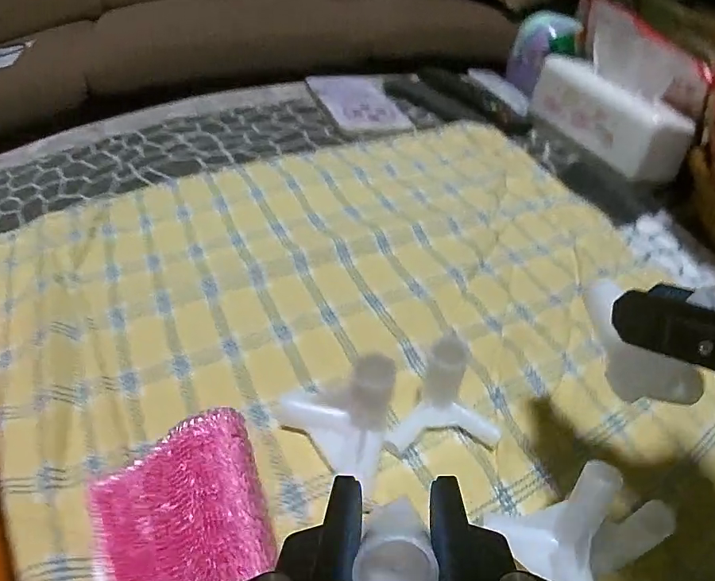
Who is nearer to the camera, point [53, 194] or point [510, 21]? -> point [53, 194]
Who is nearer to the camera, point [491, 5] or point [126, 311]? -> point [126, 311]
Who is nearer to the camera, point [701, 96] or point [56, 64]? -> point [701, 96]
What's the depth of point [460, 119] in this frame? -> roughly 19.9 inches
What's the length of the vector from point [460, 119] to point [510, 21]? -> roughly 36.7 inches
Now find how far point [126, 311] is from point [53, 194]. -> roughly 7.6 inches
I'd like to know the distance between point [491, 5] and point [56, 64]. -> roughly 44.2 inches
